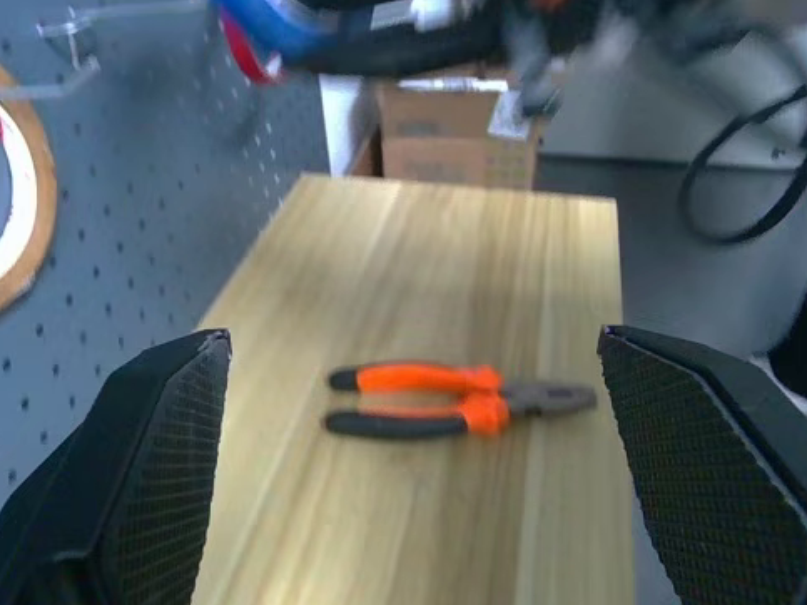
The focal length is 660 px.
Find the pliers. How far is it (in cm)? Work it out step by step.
Pixel: (492, 400)
Endpoints: (460, 368), (460, 433)
Size in pixels = 433 - 368 = 65 px
Real size ≈ 4.1 cm
Distance from the camera = focal length · real size / size in pixels = 660 · 4.1 / 65 = 41.6 cm
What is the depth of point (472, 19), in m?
0.241
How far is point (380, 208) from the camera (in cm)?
58.3
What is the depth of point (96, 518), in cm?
6.1
